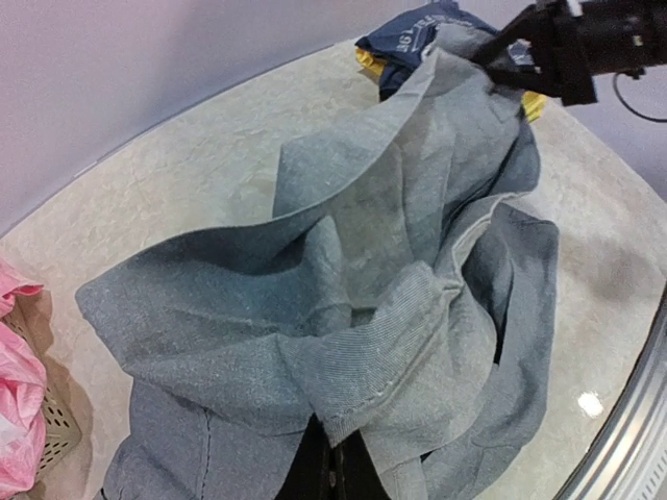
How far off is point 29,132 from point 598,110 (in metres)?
0.949

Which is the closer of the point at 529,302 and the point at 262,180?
the point at 529,302

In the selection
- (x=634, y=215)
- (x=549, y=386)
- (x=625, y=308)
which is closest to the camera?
(x=549, y=386)

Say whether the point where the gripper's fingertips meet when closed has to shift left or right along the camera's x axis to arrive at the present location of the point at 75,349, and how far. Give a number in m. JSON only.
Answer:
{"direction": "left", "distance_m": 0.288}

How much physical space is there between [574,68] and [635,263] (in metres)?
0.382

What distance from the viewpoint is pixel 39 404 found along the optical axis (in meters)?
0.206

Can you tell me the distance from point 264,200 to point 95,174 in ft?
0.900

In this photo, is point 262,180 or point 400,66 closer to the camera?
point 262,180

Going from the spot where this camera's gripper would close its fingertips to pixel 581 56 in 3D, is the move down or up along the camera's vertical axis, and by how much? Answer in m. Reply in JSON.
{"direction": "up", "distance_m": 0.172}

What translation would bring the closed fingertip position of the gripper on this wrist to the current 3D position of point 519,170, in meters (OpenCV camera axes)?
(0.148, -0.111, 0.156)

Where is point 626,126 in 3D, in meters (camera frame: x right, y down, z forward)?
(0.552, -0.220, 0.476)

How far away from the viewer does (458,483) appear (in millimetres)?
254

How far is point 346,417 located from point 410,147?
0.182 meters

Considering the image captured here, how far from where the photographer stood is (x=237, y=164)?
0.445 m

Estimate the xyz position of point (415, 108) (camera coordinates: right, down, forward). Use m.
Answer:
(0.057, -0.092, 0.223)

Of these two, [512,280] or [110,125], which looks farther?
[110,125]

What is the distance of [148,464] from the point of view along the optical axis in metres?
0.222

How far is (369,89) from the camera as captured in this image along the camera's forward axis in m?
0.530

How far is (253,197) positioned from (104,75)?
0.285 m

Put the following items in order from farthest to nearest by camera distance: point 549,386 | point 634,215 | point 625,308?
1. point 634,215
2. point 625,308
3. point 549,386

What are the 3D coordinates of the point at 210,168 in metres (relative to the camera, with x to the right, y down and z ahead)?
(-0.159, -0.101, 0.442)

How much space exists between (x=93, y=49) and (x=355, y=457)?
1.710ft

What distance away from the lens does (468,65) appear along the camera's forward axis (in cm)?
23.4

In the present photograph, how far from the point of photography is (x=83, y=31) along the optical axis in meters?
0.319

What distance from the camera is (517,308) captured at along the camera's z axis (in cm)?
33.0

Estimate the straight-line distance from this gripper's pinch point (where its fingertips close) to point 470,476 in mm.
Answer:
260

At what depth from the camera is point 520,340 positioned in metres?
0.319
